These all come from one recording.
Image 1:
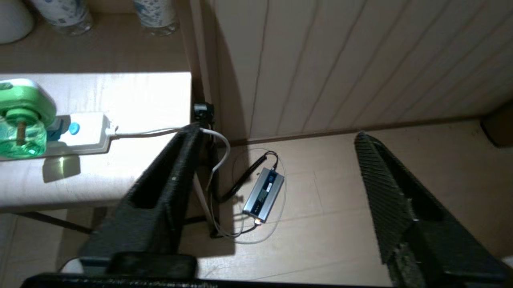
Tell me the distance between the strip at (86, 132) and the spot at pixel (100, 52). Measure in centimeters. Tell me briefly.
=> 18.1 centimetres or so.
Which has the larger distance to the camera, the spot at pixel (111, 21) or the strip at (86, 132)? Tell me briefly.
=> The spot at pixel (111, 21) lies farther out.
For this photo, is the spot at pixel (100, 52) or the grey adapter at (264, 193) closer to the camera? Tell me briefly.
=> That's the spot at pixel (100, 52).
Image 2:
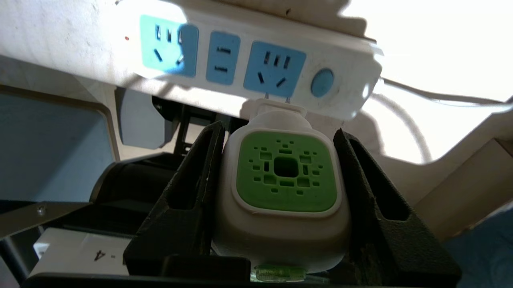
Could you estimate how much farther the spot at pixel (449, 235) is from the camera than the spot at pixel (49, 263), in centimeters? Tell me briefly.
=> 81.6 centimetres more distance.
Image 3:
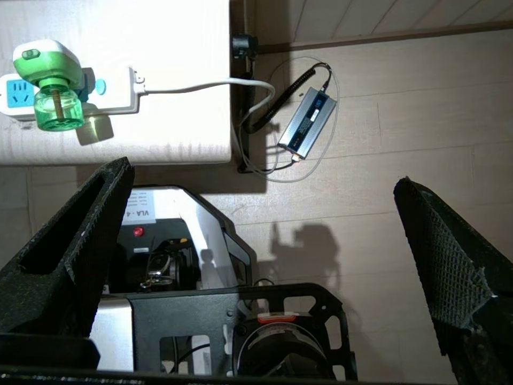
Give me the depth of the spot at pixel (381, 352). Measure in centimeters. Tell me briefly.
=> 112.8 centimetres, roughly.
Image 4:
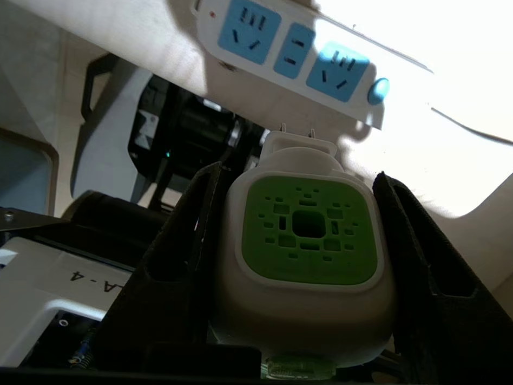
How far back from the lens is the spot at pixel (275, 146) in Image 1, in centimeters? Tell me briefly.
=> Maybe 126.0 centimetres.
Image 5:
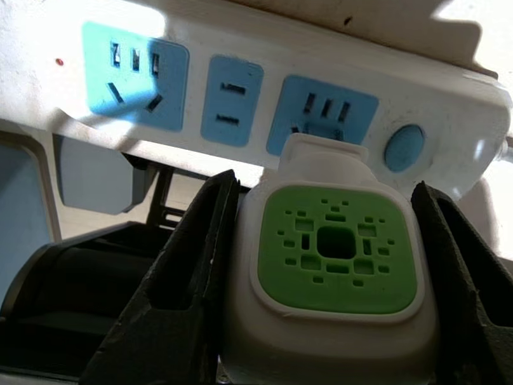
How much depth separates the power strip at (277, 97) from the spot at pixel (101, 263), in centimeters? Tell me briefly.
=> 26.6 centimetres.
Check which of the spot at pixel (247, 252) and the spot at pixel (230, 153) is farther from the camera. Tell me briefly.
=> The spot at pixel (230, 153).
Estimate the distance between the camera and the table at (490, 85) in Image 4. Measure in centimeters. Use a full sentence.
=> The camera is 26.1 centimetres from the table at (490, 85) in Image 4.
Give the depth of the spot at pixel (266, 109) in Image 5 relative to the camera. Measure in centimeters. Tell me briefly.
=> I'd say 15.2 centimetres.
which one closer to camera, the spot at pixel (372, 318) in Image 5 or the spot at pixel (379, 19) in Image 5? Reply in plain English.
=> The spot at pixel (372, 318) in Image 5, by the look of it.
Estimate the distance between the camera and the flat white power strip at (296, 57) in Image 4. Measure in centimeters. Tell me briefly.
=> 23.8 centimetres or so.
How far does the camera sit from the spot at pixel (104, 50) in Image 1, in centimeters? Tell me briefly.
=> Maybe 46.3 centimetres.
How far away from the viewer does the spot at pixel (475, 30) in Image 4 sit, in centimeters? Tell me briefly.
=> Somewhere near 24.3 centimetres.
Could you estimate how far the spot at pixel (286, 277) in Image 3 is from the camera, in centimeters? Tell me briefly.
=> It's roughly 115.4 centimetres from the lens.
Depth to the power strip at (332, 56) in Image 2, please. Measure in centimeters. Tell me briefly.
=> 16.5 centimetres.
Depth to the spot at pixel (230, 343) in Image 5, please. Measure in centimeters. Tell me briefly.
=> Its depth is about 7.6 centimetres.
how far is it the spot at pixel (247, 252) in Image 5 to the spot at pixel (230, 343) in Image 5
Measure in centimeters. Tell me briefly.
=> roughly 1.8 centimetres
